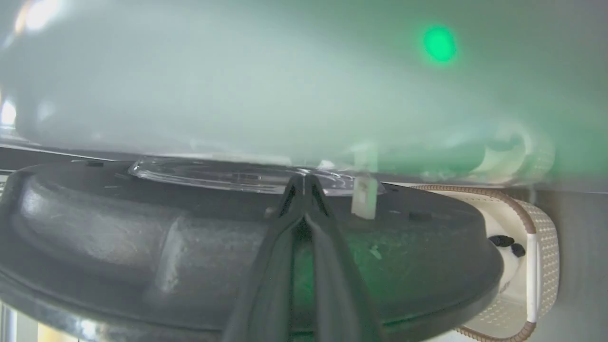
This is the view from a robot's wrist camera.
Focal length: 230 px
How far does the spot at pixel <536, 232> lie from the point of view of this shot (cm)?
About 29.3 centimeters
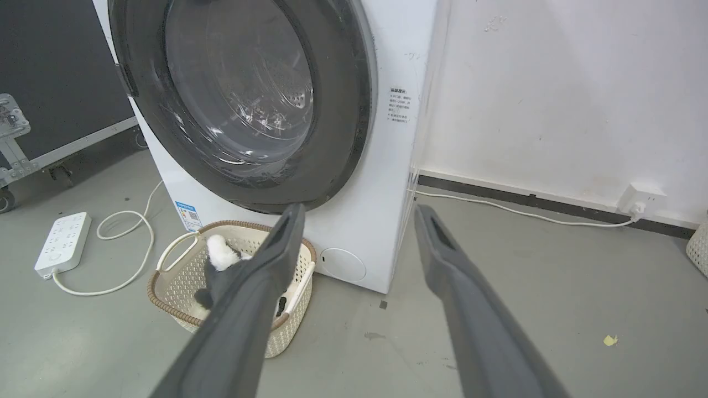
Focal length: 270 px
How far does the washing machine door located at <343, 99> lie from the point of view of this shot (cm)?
About 36.1 centimeters
